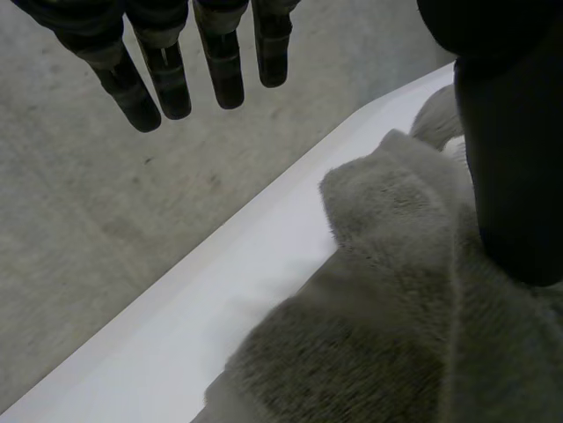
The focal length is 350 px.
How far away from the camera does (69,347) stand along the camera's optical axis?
19.60 inches

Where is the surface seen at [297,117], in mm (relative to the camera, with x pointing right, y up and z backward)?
(34, 213, -763)

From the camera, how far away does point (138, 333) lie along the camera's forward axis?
39.1 cm

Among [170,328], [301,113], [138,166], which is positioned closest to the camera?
[170,328]

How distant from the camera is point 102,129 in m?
0.549

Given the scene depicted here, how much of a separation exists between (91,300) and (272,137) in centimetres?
44.5

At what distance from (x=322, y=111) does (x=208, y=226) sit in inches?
15.23

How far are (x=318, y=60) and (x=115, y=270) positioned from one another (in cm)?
62.7

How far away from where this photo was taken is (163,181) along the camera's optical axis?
1.947 ft

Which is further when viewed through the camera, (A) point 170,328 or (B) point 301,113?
(B) point 301,113

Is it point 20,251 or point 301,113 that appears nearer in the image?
point 20,251

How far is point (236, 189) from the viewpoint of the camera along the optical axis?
66.6 centimetres

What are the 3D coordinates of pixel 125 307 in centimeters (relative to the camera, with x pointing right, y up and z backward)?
(-24.8, -14.8, -54.2)

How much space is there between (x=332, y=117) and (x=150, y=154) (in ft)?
1.412

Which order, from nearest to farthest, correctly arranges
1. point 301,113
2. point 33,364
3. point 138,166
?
point 33,364, point 138,166, point 301,113

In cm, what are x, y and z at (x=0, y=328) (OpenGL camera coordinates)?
(-37.9, -15.3, -46.0)

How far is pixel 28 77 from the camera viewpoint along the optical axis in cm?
50.2

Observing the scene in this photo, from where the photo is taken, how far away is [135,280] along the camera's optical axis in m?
0.555

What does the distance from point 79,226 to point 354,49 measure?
750mm

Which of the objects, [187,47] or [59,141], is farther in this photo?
[187,47]

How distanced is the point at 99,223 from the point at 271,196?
0.274 m

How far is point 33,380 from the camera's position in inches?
18.58

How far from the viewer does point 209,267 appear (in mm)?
439
